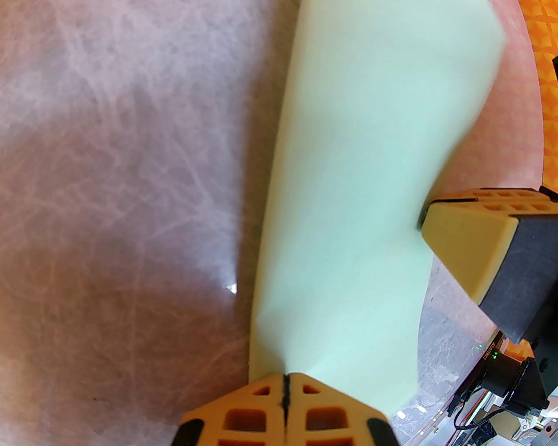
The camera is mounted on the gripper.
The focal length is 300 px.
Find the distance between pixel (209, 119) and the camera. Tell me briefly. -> 0.061 metres.
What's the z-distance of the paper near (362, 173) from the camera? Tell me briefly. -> It's about 0.084 metres away.
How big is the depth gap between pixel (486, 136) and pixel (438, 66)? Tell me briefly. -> Pixel (486, 136) is farther by 0.053 metres.
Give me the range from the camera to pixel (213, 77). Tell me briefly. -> It's roughly 0.059 metres from the lens.
